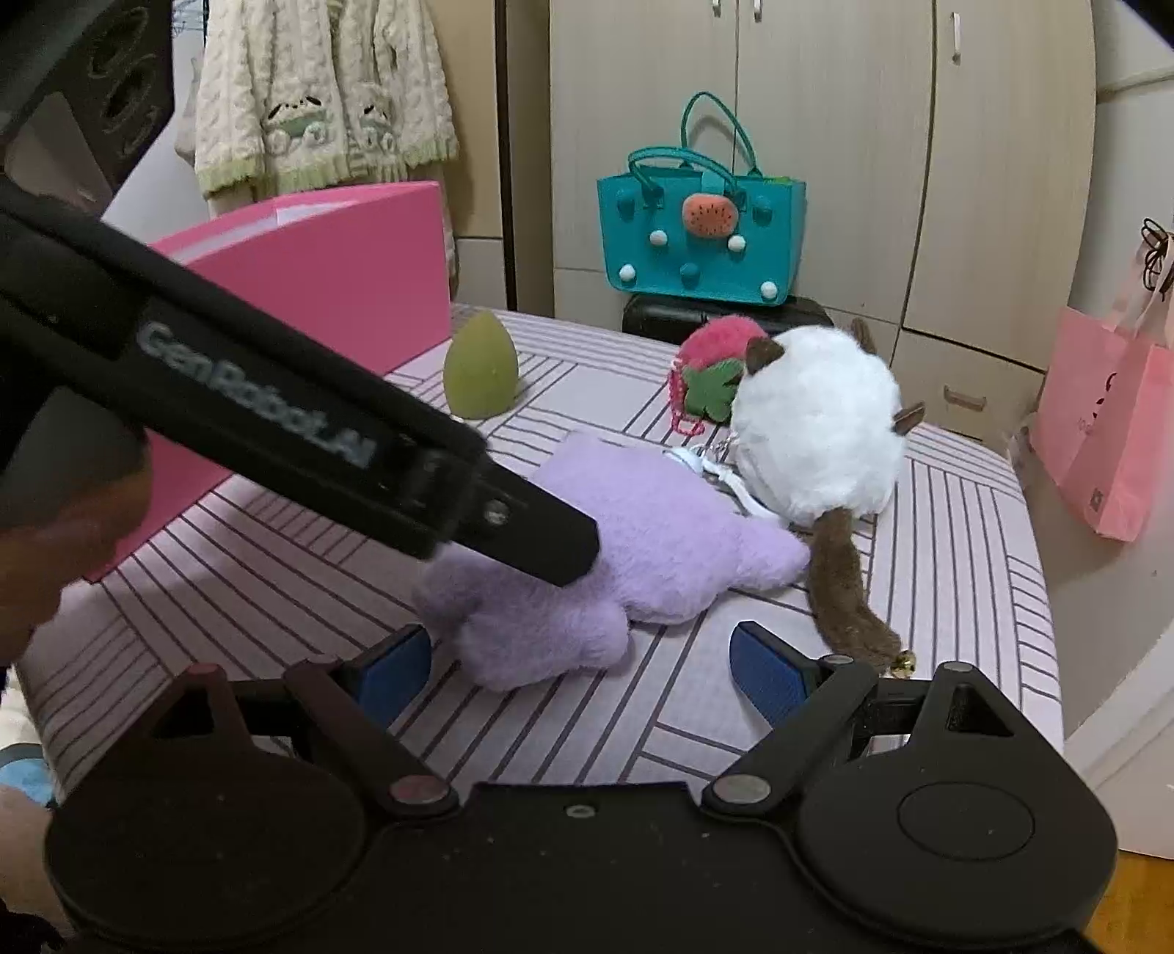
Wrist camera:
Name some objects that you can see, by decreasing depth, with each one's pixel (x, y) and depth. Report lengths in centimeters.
- black case: [670, 319], 78.6 cm
- teal handbag: [679, 222], 72.0 cm
- pink box: [361, 271], 26.0 cm
- green makeup sponge: [480, 368], 25.4 cm
- white brown plush toy: [819, 423], 17.5 cm
- purple plush toy: [671, 543], 15.6 cm

